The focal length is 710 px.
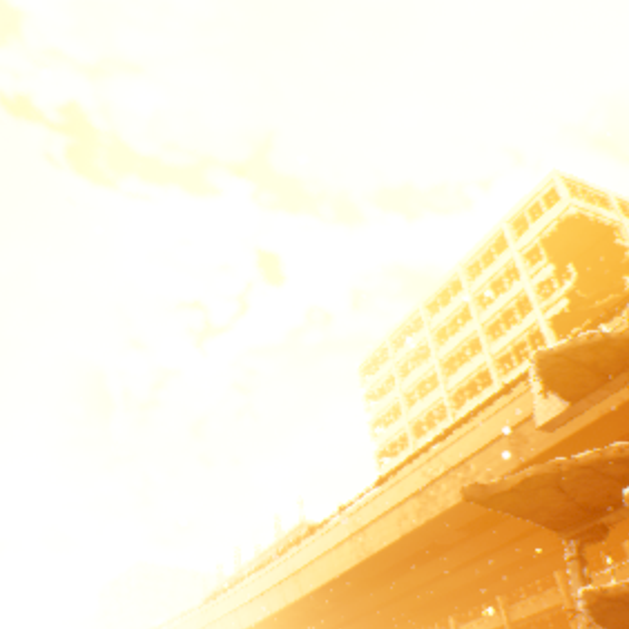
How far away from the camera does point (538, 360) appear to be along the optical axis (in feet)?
59.3

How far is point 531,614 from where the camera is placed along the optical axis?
45.7 meters

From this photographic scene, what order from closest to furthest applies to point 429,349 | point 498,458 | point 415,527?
point 498,458 < point 415,527 < point 429,349

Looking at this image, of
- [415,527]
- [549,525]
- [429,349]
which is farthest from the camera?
[429,349]

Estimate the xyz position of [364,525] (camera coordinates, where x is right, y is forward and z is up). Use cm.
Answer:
(248, 3737, -1127)

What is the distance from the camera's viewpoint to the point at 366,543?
37226 mm

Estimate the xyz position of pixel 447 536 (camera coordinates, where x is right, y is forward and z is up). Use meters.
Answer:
(6.49, 36.40, -11.39)

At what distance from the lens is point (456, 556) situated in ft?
125

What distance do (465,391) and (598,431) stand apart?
28.1 m

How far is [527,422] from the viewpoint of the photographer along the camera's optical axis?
99.0 ft

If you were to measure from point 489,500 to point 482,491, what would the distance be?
0.28m

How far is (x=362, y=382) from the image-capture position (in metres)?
69.1

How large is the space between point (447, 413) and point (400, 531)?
74.9 ft

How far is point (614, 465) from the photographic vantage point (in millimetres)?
15729

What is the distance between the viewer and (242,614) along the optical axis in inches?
1815

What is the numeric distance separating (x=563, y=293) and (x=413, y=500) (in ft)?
73.3

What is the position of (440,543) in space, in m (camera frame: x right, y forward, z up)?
(6.29, 37.06, -11.97)

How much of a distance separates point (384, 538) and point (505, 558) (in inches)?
295

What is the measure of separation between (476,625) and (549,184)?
103 feet

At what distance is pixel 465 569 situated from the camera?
4004cm

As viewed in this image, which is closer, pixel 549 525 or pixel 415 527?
pixel 549 525
